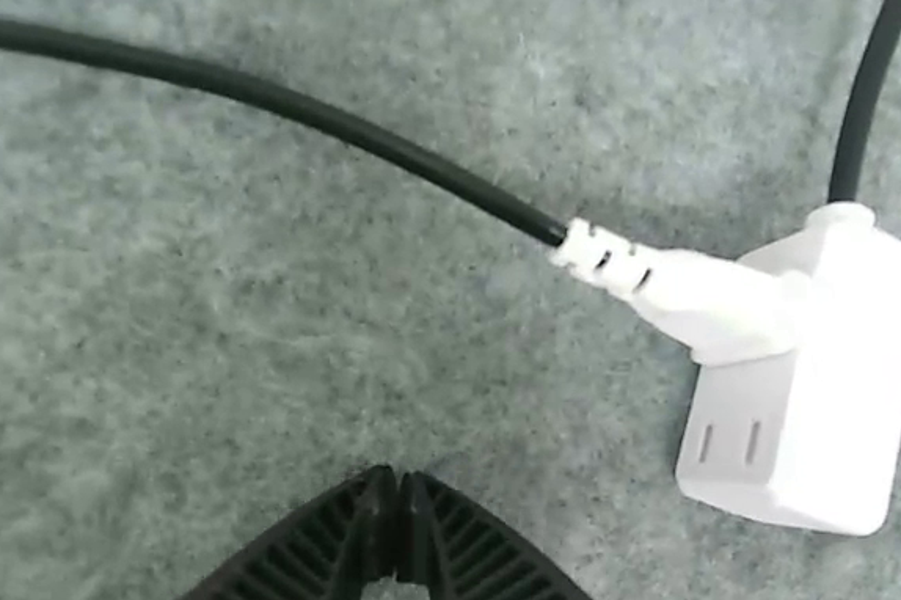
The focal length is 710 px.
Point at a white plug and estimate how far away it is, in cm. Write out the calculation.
Location: (682, 291)
Opposite edges: (568, 271), (798, 334)
Apparent size = sqrt((798 - 568)^2 + (334 - 271)^2) = 238 px
True size: about 3.7 cm
Depth = focal length * true size / apparent size = 710 * 3.7 / 238 = 11.0 cm
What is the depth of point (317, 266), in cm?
12.2
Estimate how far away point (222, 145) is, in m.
0.12
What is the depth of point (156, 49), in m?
0.12
